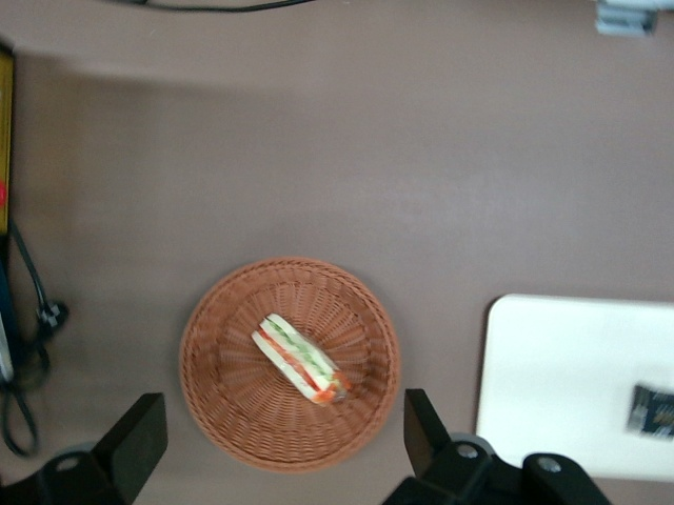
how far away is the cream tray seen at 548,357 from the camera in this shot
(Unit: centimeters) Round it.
Estimated at 61 centimeters.
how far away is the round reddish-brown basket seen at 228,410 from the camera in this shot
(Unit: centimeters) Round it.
Estimated at 57 centimeters.
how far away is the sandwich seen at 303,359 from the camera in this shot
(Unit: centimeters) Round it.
Estimated at 50 centimeters.
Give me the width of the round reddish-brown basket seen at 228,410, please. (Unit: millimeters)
It measures about 290 millimeters.
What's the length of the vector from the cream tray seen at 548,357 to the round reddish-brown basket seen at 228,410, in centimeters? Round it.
Best guess: 48 centimeters.
